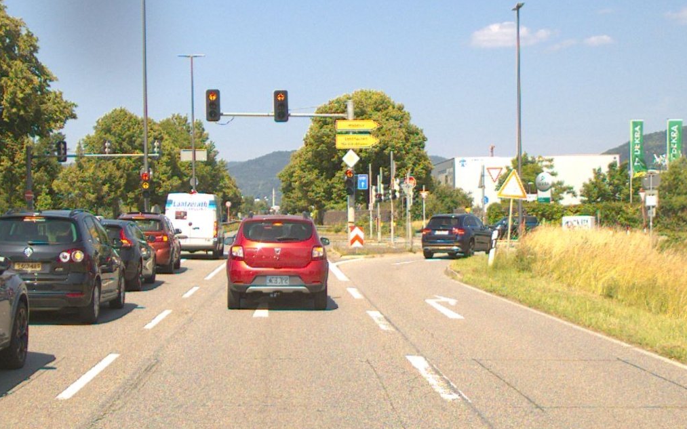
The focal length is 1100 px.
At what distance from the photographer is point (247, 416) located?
8.43 metres

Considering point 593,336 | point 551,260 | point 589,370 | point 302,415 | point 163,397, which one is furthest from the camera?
point 551,260

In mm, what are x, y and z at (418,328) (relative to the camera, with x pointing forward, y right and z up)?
(15376, 1045, -1526)

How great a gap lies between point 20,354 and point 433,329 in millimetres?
6360

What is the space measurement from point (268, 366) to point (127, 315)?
251 inches

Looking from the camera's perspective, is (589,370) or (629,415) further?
(589,370)

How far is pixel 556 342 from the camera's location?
45.1 feet

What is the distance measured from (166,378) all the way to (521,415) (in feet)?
12.0

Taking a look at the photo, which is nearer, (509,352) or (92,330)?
(509,352)

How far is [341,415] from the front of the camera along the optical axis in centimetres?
851

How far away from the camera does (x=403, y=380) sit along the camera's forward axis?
10344 millimetres

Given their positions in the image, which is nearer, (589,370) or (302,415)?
(302,415)

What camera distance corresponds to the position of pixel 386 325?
15731 millimetres

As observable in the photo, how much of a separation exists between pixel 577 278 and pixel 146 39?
101ft

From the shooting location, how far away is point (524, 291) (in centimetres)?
2186

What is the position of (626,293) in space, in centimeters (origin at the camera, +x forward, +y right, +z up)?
(2180, 558, -149)

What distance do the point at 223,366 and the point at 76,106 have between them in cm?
6149

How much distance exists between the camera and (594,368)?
11.4 metres

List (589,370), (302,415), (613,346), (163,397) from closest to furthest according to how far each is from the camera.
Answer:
(302,415)
(163,397)
(589,370)
(613,346)

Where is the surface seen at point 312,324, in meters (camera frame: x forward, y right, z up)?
(15.82, -0.44, -1.53)

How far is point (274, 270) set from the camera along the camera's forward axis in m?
18.0

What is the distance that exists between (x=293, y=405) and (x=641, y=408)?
2.85m

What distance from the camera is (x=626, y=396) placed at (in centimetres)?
960
